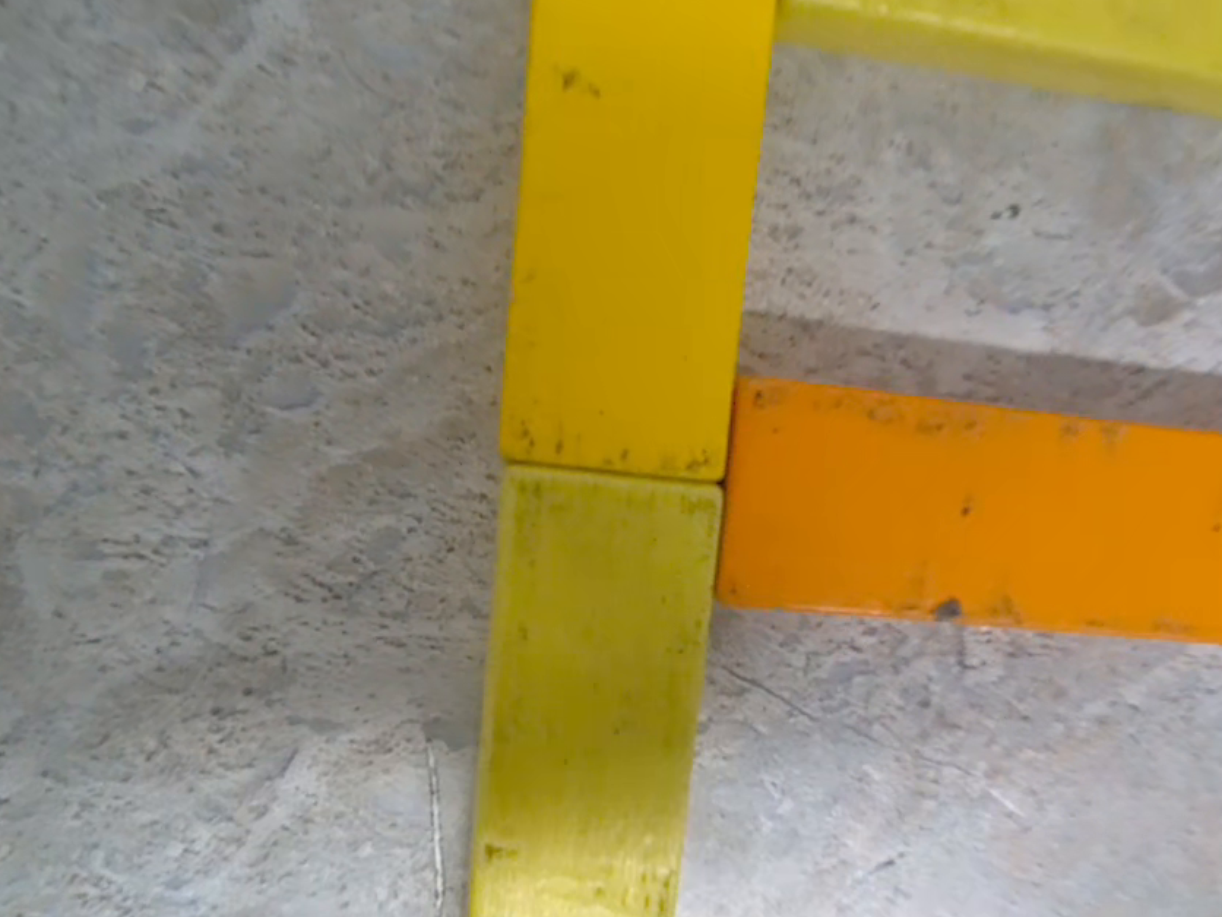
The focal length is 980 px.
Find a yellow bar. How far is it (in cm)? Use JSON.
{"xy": [594, 673], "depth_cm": 12.6}
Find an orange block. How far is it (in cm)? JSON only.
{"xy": [915, 508], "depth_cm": 12.9}
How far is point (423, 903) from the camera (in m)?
0.142
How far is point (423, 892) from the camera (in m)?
0.141
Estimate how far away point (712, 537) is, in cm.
12.5
